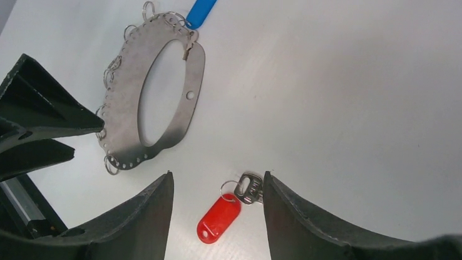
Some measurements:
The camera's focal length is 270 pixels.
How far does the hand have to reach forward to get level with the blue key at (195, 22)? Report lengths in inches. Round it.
8
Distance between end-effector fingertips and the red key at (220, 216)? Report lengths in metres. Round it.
0.08
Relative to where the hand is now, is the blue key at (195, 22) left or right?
left
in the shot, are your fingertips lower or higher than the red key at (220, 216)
higher
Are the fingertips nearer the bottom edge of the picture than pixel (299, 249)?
no
